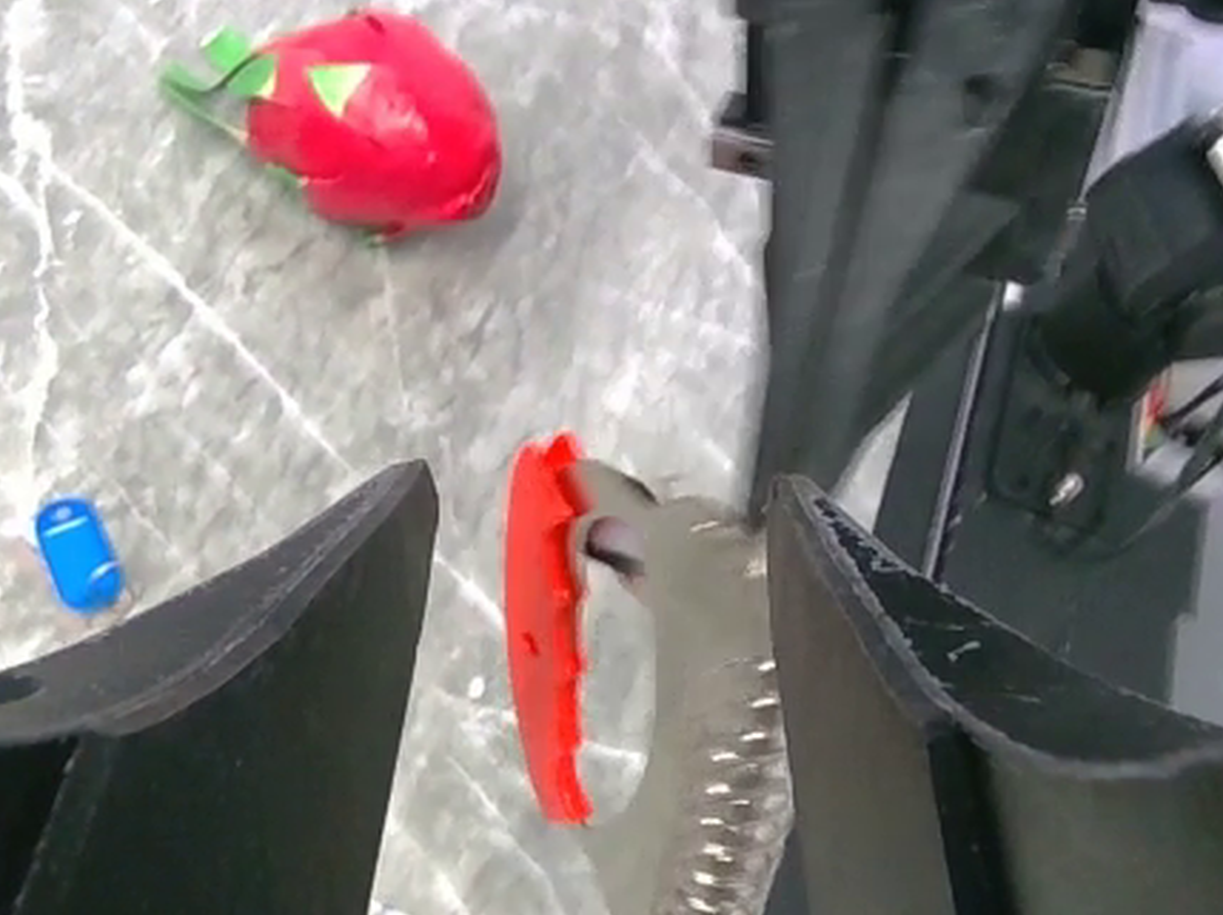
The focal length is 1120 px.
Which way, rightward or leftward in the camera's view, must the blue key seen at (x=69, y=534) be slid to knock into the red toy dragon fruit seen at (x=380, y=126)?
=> Rightward
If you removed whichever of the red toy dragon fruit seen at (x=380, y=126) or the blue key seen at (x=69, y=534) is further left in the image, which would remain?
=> The red toy dragon fruit
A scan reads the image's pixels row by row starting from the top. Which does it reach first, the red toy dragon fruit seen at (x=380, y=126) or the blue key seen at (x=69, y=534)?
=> The red toy dragon fruit
